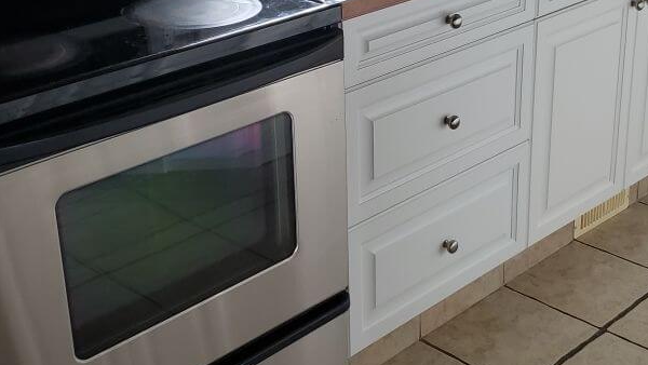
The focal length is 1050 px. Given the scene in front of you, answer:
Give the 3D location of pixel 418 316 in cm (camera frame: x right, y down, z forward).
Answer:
(22, 31, 242)

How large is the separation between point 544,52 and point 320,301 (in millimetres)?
807

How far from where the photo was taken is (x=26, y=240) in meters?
1.48

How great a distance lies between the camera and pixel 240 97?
168 centimetres

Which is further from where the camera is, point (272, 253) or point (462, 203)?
point (462, 203)

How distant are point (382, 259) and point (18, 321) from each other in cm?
84

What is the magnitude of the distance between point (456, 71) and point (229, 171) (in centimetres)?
63

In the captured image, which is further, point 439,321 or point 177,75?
point 439,321

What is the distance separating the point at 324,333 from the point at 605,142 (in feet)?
3.43

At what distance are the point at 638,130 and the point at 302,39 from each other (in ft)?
4.44

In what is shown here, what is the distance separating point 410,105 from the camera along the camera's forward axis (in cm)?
207

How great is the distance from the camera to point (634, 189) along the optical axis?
3010 mm

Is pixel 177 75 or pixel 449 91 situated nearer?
pixel 177 75

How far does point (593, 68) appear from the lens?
8.27 feet

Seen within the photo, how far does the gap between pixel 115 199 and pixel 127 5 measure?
399 millimetres

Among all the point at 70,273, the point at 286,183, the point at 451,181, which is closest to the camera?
the point at 70,273

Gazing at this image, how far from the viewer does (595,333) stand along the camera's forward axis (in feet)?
7.96

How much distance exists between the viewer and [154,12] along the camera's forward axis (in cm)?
177

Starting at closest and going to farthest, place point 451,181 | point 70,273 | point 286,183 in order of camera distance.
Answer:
point 70,273
point 286,183
point 451,181

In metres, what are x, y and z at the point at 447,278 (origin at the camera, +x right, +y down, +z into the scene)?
(0.28, 0.21, 2.35)

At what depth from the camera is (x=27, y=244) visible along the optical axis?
1.48 metres

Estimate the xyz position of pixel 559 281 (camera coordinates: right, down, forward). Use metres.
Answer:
(0.60, 0.25, 2.64)

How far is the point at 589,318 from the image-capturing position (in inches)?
97.9
